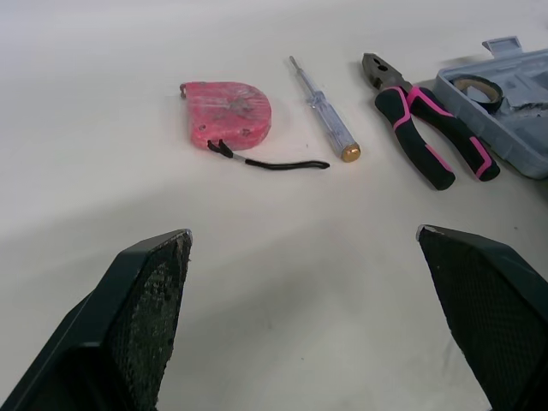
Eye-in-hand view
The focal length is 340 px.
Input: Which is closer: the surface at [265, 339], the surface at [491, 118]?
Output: the surface at [265, 339]
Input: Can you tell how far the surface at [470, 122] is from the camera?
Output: 10.0 inches
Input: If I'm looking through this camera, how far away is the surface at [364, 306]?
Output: 6.3 inches
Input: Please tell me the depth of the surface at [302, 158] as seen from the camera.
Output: 8.7 inches
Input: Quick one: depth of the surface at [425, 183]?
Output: 8.6 inches
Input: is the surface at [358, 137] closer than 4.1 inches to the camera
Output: no
